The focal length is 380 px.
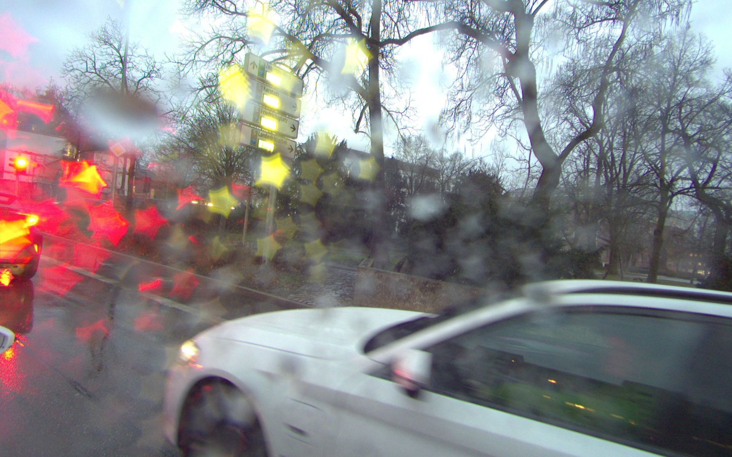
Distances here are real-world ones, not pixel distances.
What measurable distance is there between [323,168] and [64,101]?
18.8 m

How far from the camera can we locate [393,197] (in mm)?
39554

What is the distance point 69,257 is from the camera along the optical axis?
663 centimetres

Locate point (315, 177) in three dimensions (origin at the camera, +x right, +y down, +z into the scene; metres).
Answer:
(-4.22, -4.80, 30.41)

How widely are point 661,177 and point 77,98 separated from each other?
26579 millimetres

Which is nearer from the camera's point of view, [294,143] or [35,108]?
[294,143]

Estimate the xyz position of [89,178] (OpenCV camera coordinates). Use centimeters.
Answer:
(-1003, -208, 1355)

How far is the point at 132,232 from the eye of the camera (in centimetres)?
1312

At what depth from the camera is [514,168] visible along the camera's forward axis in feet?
37.3

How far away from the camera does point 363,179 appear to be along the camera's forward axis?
1656 inches

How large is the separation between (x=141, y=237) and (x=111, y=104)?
4.81 m

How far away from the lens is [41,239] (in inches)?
254

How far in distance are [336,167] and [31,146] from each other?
46013 millimetres

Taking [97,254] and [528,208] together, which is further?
[97,254]

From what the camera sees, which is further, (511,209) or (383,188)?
(383,188)

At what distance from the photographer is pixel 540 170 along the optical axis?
10030 millimetres

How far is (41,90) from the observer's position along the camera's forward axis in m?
12.3

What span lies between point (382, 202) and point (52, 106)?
42.4 ft

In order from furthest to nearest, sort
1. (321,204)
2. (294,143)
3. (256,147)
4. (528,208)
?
(321,204)
(294,143)
(256,147)
(528,208)

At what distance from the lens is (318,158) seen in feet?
104

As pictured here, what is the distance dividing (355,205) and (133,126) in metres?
22.3

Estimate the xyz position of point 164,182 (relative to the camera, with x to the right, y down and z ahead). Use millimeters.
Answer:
(-7969, -2121, 14741)

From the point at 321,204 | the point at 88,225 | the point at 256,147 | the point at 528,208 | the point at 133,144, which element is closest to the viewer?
the point at 528,208
